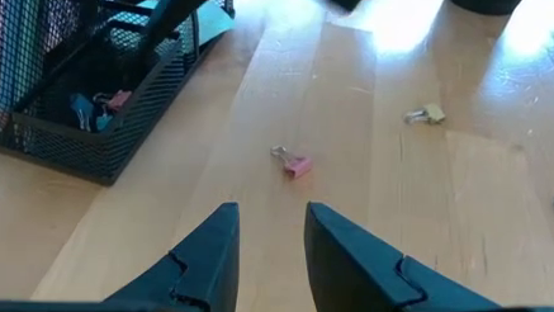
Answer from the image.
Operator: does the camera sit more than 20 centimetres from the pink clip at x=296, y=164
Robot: Yes.
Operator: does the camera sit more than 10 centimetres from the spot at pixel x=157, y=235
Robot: Yes.
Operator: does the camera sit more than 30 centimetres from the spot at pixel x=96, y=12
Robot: No.
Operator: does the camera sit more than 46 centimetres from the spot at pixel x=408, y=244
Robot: No.
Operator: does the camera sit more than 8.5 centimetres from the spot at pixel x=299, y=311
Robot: Yes.
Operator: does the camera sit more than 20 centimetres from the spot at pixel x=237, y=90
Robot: Yes.
